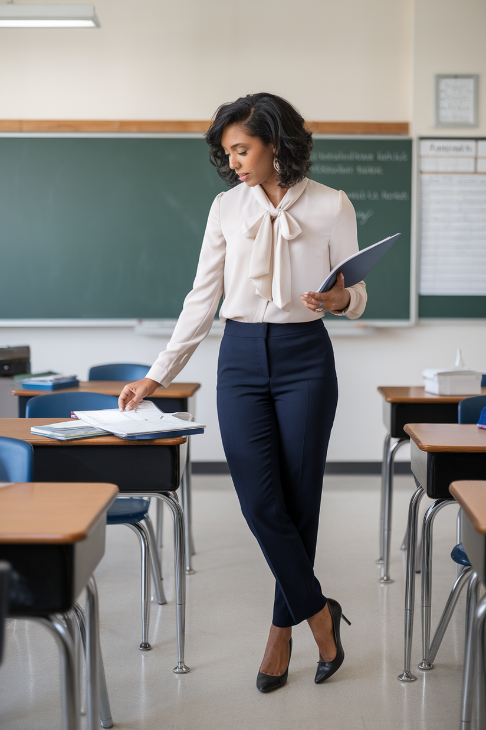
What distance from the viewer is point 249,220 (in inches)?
69.2

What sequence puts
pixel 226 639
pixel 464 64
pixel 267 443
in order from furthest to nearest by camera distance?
pixel 464 64
pixel 226 639
pixel 267 443

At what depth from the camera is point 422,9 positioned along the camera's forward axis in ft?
13.6

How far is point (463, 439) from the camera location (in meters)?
1.77

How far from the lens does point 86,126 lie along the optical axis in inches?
167

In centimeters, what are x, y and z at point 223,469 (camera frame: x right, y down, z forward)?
(-14, 73, 448)

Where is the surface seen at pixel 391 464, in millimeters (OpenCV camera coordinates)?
(629, 420, 2707)

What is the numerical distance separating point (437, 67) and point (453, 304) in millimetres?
1546

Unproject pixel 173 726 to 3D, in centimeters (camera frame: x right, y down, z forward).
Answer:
(-18, 95, 168)

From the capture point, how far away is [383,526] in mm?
2770

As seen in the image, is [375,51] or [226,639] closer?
[226,639]

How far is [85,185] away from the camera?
14.1 ft

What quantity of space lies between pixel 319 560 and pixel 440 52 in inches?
131

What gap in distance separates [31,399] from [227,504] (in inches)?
69.1

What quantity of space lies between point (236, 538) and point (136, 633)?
104 centimetres

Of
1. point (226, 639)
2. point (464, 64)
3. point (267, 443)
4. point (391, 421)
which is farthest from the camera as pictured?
point (464, 64)

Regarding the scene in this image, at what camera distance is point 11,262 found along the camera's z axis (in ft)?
14.2

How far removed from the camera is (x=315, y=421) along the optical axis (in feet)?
5.76

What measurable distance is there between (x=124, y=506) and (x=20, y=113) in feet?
10.5

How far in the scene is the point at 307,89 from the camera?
4242mm

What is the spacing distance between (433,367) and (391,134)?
5.16 ft

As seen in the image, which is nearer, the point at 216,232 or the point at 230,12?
the point at 216,232
